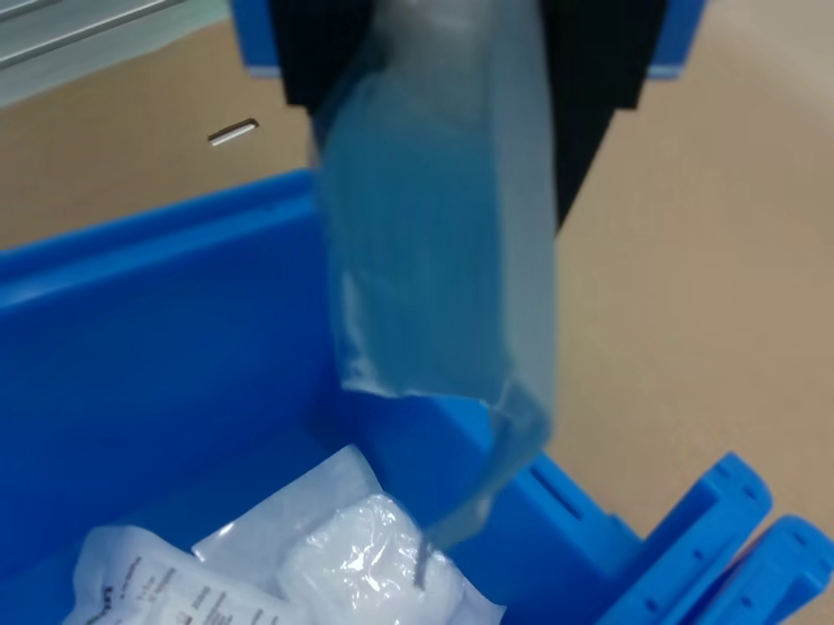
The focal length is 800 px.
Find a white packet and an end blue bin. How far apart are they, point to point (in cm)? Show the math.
White packet: pixel (248, 550), depth: about 27.6 cm
End blue bin: pixel (170, 389), depth: about 26.2 cm
Offset in the image plane: about 6.0 cm
Depth offset = 27.6 - 26.2 = 1.4 cm
Distance = sqrt(offset in the image plane^2 + depth offset^2) = sqrt(6.0^2 + 1.4^2) = 6.2 cm
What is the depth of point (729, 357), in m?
0.366
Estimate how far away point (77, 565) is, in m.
0.276
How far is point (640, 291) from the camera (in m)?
0.384
